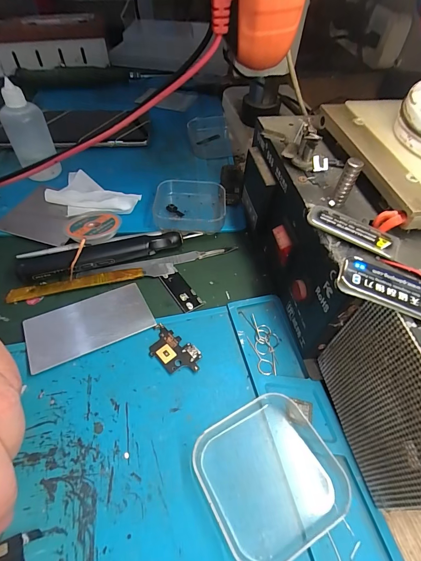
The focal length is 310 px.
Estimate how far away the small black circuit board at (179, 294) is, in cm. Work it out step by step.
Edges: (168, 274), (195, 310)
Actual span ≈ 3.3 cm
Span in pixels = sqrt((195 - 168)^2 + (310 - 274)^2) = 45 px
Distance = focal length * actual span / span in pixels = 310 * 3.3 / 45 = 22.7 cm
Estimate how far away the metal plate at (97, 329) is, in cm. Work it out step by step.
Edges: (26, 349), (146, 301)
Actual span ≈ 8.8 cm
Span in pixels = sqrt((146 - 26)^2 + (349 - 301)^2) = 129 px
Distance = focal length * actual span / span in pixels = 310 * 8.8 / 129 = 21.1 cm
